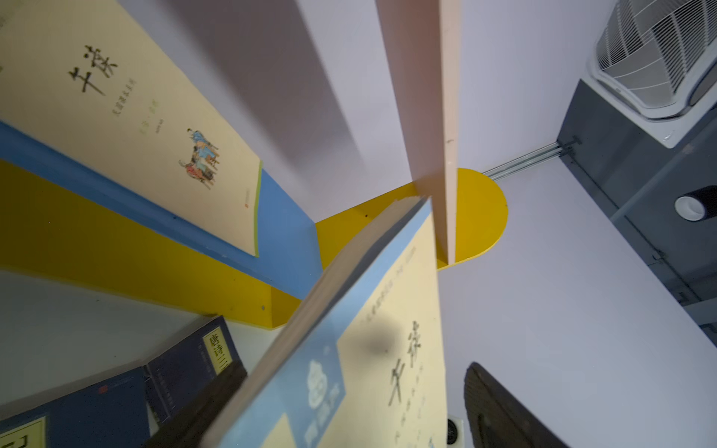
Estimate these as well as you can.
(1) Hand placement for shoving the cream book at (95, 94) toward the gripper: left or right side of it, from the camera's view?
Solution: left
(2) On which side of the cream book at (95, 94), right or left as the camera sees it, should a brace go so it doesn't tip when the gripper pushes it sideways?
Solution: left
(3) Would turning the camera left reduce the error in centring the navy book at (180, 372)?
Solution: yes
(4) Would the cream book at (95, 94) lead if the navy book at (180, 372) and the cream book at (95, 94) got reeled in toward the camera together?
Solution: yes
